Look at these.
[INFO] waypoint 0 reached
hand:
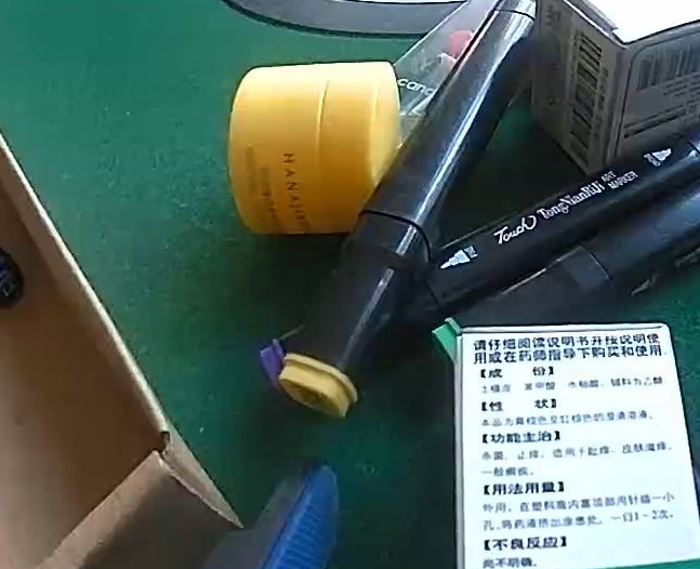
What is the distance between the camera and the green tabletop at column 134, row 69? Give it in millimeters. 234 mm
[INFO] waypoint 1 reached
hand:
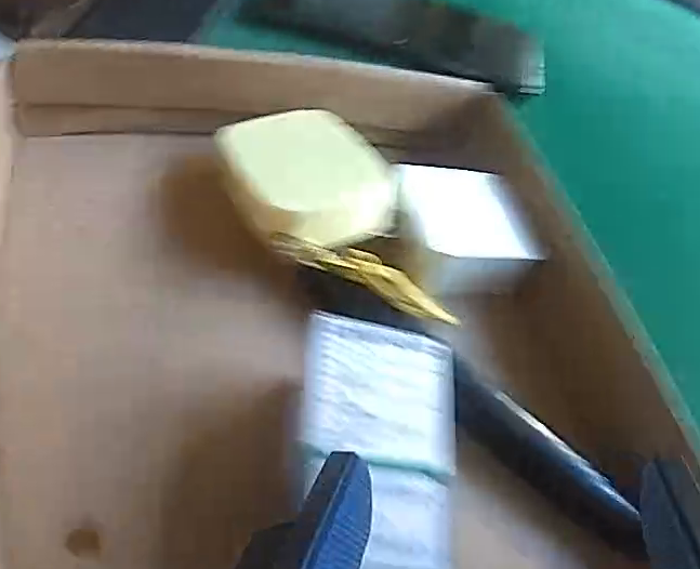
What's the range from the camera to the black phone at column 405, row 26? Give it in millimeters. 368 mm
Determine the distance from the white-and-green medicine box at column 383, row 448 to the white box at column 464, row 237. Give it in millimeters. 103 mm
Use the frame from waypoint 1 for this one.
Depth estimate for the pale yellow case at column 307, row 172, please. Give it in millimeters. 229 mm
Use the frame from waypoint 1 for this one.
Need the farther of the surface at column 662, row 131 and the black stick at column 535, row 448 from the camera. The surface at column 662, row 131
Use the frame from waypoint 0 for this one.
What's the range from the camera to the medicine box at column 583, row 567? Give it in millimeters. 81 mm
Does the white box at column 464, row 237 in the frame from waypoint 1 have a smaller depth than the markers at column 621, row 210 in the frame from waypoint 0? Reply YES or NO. NO
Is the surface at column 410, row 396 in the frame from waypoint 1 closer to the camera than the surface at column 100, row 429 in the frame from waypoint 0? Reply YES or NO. NO
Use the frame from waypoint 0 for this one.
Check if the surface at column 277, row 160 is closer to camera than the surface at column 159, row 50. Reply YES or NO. YES
